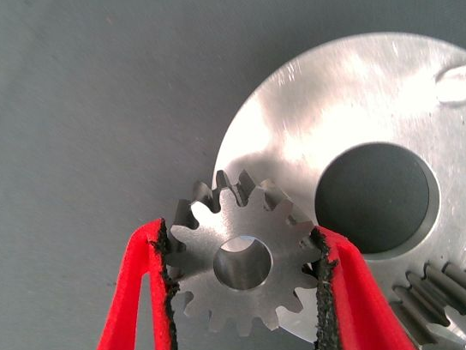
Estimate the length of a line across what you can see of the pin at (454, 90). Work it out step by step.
Real size ~ 1.3 cm
Edge pixels: (454, 68), (454, 105)
Size in pixels = 105 - 68 = 37 px
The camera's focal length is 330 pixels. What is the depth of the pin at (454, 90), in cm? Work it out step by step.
Depth = focal length * real size / size in pixels = 330 * 1.3 / 37 = 11.6 cm
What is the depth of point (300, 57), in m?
0.132
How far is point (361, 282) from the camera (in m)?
0.071
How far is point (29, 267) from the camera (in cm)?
16.2
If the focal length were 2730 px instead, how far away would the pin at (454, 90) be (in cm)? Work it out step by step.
Depth = focal length * real size / size in pixels = 2730 * 1.3 / 37 = 95.9 cm
